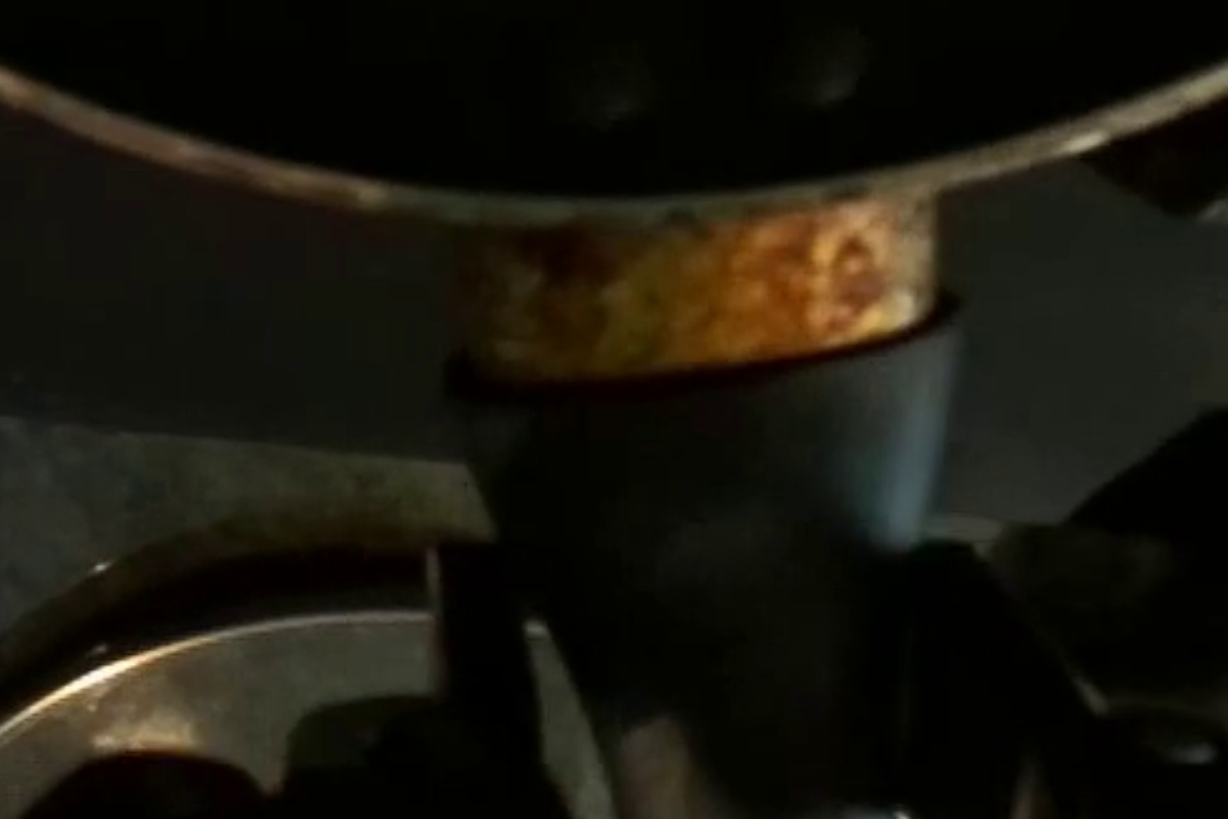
Width-wise, the rusty collar comes in at 1.1 cm.
End to end, the rusty collar spans about 3.6 cm.
The camera is separated from the dark handle by 14.4 cm.
The direct distance between the rusty collar seen at (721,292) and the dark handle seen at (744,486) works out to 1.6 cm.
